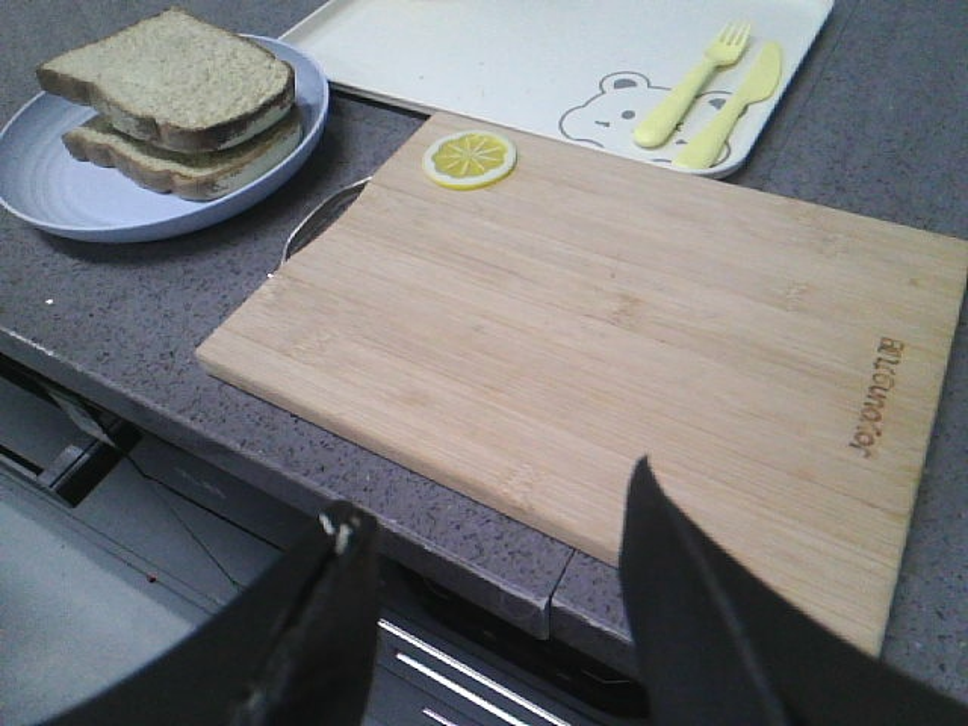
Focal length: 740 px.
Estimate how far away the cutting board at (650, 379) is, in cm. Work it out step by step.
True size ~ 32.9 cm
Edge pixels: (263, 284), (927, 448)
Size in the image = sqrt((927 - 263)**2 + (448 - 284)**2) = 684 px
Depth = focal length * true size / size in the image = 740 * 32.9 / 684 = 35.6 cm
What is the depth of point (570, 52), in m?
0.570
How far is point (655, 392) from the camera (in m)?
0.343
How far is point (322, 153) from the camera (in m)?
0.516
